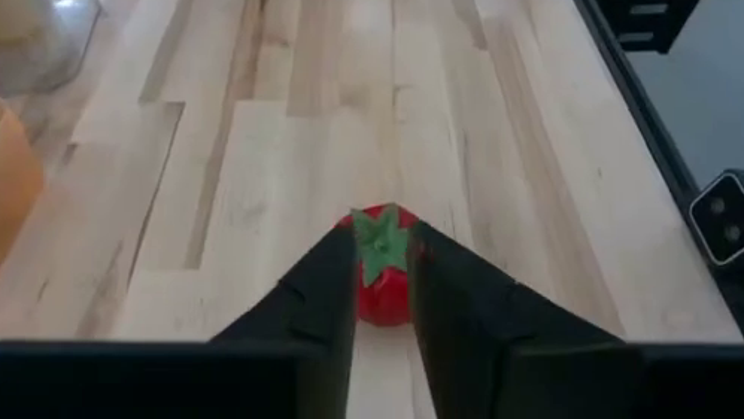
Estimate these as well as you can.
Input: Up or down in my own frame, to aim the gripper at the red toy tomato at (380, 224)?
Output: down
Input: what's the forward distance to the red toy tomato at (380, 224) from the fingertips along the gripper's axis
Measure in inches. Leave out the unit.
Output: 5.2
